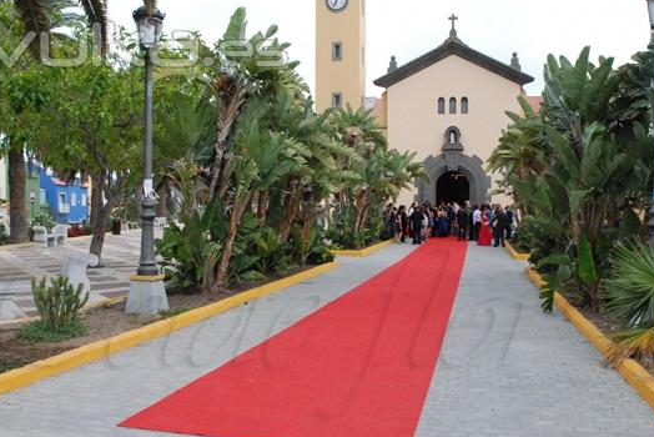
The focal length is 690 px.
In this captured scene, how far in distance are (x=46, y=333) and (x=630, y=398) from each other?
607 centimetres

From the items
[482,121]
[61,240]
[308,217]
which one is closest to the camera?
[308,217]

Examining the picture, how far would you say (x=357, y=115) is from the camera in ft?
85.4

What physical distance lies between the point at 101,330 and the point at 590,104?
24.1 ft

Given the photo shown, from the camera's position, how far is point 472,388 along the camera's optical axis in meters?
6.15

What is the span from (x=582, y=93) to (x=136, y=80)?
8.49 meters

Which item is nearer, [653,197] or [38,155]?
[653,197]

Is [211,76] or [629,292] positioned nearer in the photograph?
[629,292]

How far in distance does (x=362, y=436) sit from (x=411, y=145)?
37.3m

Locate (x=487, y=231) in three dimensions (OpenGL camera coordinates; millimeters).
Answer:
(6320, -519, -27332)

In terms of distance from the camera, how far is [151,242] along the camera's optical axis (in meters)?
9.93

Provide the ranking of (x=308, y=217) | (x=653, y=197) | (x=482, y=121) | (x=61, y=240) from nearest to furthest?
(x=653, y=197) < (x=308, y=217) < (x=61, y=240) < (x=482, y=121)

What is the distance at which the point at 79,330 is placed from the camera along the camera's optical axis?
811 centimetres

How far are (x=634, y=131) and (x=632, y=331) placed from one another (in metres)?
3.77

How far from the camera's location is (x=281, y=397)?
584cm

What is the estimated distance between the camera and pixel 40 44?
9.36 meters

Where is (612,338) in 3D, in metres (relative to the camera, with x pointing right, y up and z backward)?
(2.88, -1.22, -6.98)

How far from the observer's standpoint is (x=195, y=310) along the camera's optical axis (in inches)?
378

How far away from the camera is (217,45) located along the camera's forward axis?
1195 centimetres

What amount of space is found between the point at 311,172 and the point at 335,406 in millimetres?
8535

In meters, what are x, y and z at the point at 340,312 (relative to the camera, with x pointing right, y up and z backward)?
(0.20, -1.41, -10.36)

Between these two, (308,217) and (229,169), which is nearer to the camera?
(229,169)

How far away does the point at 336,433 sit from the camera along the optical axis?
4.92 metres
